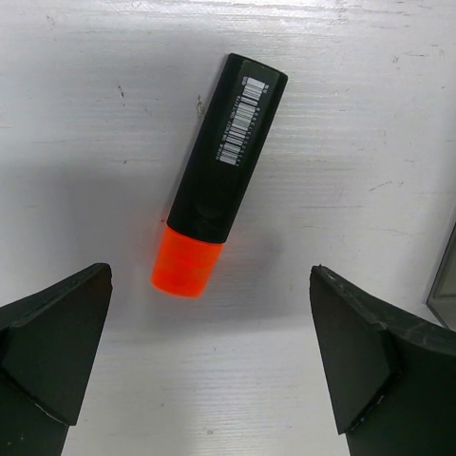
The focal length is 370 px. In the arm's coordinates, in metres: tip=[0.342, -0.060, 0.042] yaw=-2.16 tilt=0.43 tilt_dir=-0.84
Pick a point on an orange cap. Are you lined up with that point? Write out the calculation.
Orange cap: at (185, 261)
Spot straight below the gripper: (205, 253)
Offset right in the image ~ -0.009 m
Offset up in the image ~ -0.003 m
Image right, in the arm's axes = (cos(yaw), sin(yaw)) = (cos(-2.16), sin(-2.16)) = (-0.556, -0.831)
Image up, in the arm's axes = (-sin(yaw), cos(yaw)) = (0.831, -0.556)
Move = offset right * image right + offset up * image up = -0.009 * (-0.556, -0.831) + (-0.003) * (0.831, -0.556) = (0.003, 0.009) m
New position = tip + move = (0.342, -0.060) + (0.003, 0.009) = (0.345, -0.051) m
Length of the move = sqrt(0.003**2 + 0.009**2) = 0.009 m
Lined up (within 0.02 m)? 0.009 < 0.02, so yes
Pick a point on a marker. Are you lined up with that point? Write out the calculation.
Marker: at (242, 108)
Spot straight below the gripper: (205, 253)
Offset right in the image ~ 0.016 m
Offset up in the image ~ 0.061 m
Image right, in the arm's axes = (cos(yaw), sin(yaw)) = (cos(-2.16), sin(-2.16)) = (-0.556, -0.831)
Image up, in the arm's axes = (-sin(yaw), cos(yaw)) = (0.831, -0.556)
Move = offset right * image right + offset up * image up = 0.016 * (-0.556, -0.831) + 0.061 * (0.831, -0.556) = (0.042, -0.047) m
New position = tip + move = (0.342, -0.060) + (0.042, -0.047) = (0.384, -0.107) m
Length of the move = sqrt(0.042**2 + (-0.047)**2) = 0.063 m
Lined up (within 0.02 m)? 0.063 >= 0.02, so no
